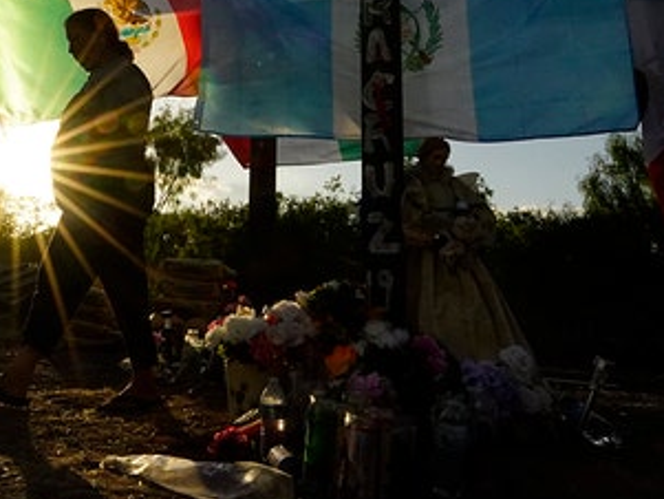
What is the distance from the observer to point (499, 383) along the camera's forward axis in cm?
365

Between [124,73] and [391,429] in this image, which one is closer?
[391,429]

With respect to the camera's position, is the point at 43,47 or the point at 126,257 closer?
the point at 126,257

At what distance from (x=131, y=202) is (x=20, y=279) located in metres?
7.32

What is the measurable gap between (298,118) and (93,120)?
1.37 meters

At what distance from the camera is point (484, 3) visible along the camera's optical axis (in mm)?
4677

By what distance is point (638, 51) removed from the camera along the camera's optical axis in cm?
423

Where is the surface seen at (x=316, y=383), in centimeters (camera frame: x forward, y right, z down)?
(355, -8, 60)

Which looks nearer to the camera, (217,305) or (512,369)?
(512,369)

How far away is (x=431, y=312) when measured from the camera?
4.68m

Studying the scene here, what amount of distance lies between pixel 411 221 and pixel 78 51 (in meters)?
2.18

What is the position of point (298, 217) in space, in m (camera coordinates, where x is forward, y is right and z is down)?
(18.42, -0.81, -0.76)

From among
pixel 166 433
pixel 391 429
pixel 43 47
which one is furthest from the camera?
pixel 43 47

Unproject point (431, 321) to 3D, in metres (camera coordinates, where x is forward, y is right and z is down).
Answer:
(4.66, 0.56, 0.41)

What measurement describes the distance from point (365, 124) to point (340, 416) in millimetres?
1724

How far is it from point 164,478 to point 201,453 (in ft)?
1.89

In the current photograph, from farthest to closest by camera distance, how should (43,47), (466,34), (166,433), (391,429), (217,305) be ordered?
(217,305)
(43,47)
(466,34)
(166,433)
(391,429)

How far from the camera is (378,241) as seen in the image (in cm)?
407

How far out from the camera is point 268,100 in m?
4.84

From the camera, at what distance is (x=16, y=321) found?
965 cm

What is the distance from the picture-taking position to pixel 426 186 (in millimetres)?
4865

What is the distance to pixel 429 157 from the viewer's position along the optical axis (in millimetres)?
4940

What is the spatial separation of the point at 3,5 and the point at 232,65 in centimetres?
251
